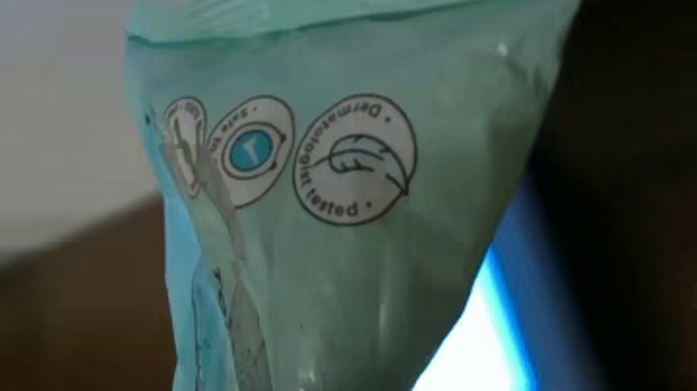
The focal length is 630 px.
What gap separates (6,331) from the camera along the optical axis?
0.512 metres

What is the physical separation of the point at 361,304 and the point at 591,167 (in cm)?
16.5

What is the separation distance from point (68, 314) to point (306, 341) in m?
0.424

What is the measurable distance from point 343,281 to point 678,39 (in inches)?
7.10

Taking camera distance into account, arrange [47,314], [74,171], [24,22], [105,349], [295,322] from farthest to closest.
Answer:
[47,314]
[105,349]
[74,171]
[24,22]
[295,322]

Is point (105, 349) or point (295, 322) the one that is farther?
point (105, 349)

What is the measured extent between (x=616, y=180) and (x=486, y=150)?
14.7 centimetres

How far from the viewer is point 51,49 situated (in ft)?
0.738

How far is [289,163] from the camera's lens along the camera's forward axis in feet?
0.267

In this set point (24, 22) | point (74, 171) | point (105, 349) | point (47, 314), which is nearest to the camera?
point (24, 22)

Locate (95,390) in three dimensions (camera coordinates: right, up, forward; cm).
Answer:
(-16.4, -12.6, 39.1)

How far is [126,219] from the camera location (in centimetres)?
41.0

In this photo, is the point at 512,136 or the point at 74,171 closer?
the point at 512,136

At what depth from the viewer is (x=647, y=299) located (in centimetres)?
19.4

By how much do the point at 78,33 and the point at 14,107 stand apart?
71 mm

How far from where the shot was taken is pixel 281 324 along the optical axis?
73 millimetres

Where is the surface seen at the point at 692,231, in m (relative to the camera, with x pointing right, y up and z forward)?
(0.100, -0.011, 0.191)

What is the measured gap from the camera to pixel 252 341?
7.4 centimetres

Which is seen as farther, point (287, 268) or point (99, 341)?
point (99, 341)

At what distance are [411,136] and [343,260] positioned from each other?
0.018 metres

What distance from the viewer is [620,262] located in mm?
201

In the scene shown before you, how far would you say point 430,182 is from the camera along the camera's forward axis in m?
0.077

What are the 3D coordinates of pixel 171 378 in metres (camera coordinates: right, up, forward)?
(-0.098, -0.101, 0.338)
